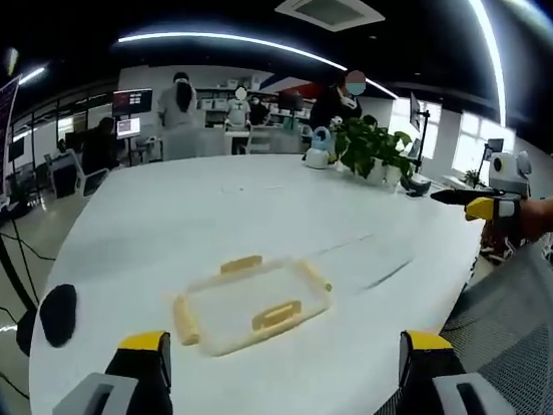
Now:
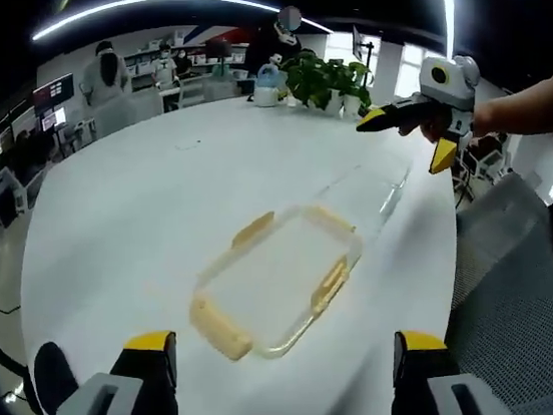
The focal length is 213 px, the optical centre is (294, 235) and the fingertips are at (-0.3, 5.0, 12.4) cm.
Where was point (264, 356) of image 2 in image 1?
[206, 350]
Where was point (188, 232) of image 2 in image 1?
[199, 255]
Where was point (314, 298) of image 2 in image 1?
[254, 323]
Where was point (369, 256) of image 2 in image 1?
[331, 312]
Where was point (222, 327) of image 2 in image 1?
[186, 319]
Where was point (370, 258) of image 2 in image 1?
[331, 314]
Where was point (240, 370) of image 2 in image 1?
[184, 352]
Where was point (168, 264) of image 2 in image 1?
[174, 271]
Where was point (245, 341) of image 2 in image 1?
[194, 332]
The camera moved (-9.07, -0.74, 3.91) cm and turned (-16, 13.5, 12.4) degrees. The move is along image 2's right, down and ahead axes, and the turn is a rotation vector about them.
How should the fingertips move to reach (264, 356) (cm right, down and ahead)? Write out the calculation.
In image 1: (206, 350)
Lens distortion: too large to triangulate
Depth by eye ≈ 14.9 cm
Right of the camera ≈ -2.3 cm
Down from the camera ≈ 9.6 cm
From the fingertips = (right, down, depth) - fingertips = (-2.3, 9.6, 14.9) - (-0.3, 5.0, 12.4) = (-2.0, 4.6, 2.5) cm
Would closing now pinch that exact spot? no
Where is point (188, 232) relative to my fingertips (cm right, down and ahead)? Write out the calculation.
In image 1: (199, 255)
Lens distortion: small
Without the rotation = (199, 255) rotated by (16, -13.5, -12.4) degrees = (132, 223)
Parallax in x = 132 - 188 = -56 px
Pixels from centre = 132 - 294 = -162 px
Depth = (focal length * move right - pixels from centre * move ahead) / parallax = (213 * (-9.07) - (-162) * 3.91) / (-56) = (-1931.91 - (-633.42)) / (-56) = -1298.49 / (-56) = 23.2 cm
Right of the camera ≈ -12.6 cm
Down from the camera ≈ -0.4 cm
From the fingertips = (right, down, depth) - fingertips = (-12.6, -0.4, 23.2) - (-0.3, 5.0, 12.4) = (-12.3, -5.4, 10.8) cm
Would closing now pinch that exact spot? no
